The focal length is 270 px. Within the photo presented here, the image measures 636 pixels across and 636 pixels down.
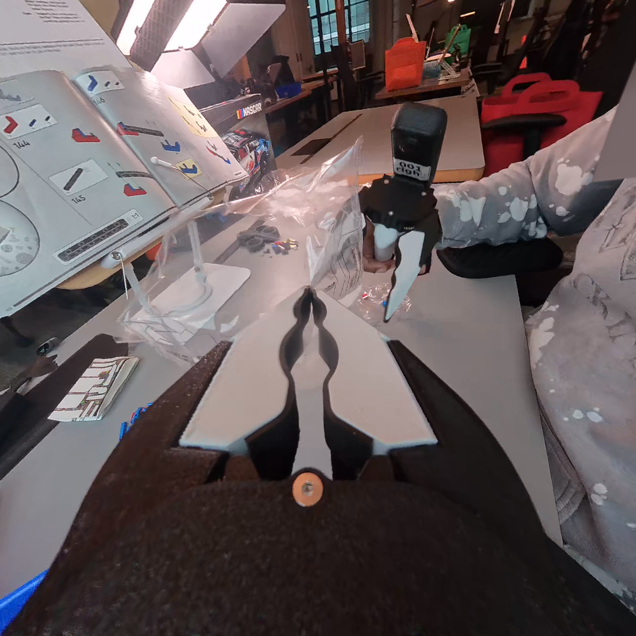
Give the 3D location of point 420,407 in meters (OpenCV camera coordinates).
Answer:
(0.028, 0.024, 0.073)

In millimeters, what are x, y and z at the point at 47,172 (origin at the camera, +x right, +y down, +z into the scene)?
(-312, -168, 308)

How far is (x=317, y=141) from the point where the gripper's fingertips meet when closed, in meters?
1.337

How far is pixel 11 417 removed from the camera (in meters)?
0.383

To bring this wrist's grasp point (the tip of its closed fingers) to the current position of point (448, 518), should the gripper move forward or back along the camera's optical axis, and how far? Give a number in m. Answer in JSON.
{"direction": "back", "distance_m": 0.105}

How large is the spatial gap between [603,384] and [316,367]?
28.7cm

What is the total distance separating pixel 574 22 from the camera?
252.8cm

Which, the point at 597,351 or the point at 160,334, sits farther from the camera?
the point at 160,334

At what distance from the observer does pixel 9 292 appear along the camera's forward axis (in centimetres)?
28.9

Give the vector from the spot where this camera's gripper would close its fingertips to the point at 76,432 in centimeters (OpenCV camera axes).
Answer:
(-32.5, 16.8, 20.7)

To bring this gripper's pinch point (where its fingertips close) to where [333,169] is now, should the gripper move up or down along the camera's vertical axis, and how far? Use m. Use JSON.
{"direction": "up", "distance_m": 0.081}

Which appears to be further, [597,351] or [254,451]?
[597,351]

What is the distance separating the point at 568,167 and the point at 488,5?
18.509 ft

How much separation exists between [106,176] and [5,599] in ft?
1.332

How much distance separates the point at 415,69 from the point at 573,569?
3118mm

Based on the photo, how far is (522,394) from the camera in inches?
11.78

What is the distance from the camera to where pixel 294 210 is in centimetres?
18.9

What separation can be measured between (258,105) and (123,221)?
59.0cm

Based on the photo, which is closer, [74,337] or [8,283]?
[8,283]

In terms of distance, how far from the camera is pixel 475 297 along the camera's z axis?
414 mm

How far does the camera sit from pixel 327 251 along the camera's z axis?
157 mm

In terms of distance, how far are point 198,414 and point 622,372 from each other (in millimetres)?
326

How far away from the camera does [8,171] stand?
287 mm

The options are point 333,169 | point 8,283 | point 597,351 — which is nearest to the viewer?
point 333,169

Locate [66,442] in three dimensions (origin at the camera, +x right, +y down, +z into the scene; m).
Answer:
(-0.331, 0.164, 0.351)

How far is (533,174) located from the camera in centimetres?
38.7

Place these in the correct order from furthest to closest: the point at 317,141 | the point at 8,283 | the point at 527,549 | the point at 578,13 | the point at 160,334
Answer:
the point at 578,13 → the point at 317,141 → the point at 160,334 → the point at 8,283 → the point at 527,549
